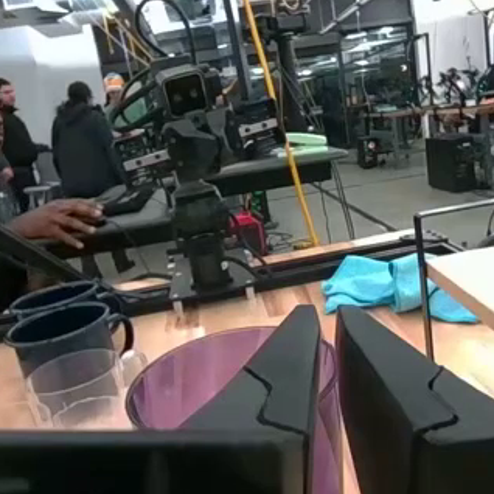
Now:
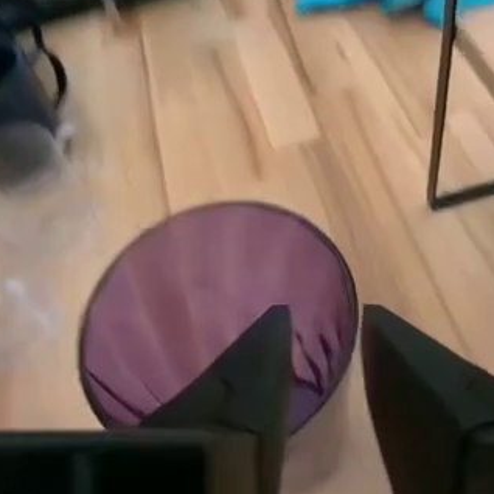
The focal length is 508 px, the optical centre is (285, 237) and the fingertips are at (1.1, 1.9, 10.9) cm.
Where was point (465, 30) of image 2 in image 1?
[431, 266]
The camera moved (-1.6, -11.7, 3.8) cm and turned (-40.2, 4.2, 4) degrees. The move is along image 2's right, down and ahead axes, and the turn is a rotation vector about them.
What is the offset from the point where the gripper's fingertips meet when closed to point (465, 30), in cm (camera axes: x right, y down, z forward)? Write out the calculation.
Same point in image 1: (431, 266)
Lens distortion: small
Without the rotation = (431, 266) rotated by (40.2, -4.2, -4) degrees = (409, -154)
Shift in y = -154 - 30 = -184 px
Pixels from centre = -154 - 237 = -391 px
Depth = (focal length · move down - pixels from centre · move ahead) / shift = (508 · (-11.7) - (-391) · 3.8) / (-184) = (-5943.6 - (-1485.8)) / (-184) = -4457.8 / (-184) = 24.2 cm
Right of the camera = (x - centre x) · depth / focal length = (465 - 285) · 24.2 / 508 = 8.6 cm
Down from the camera = (y - centre y) · depth / focal length = (30 - 237) · 24.2 / 508 = -9.9 cm
From the fingertips = (right, down, depth) - fingertips = (8.6, -9.9, 24.2) - (1.1, 1.9, 10.9) = (7.5, -11.8, 13.3) cm
Between the fingers? no
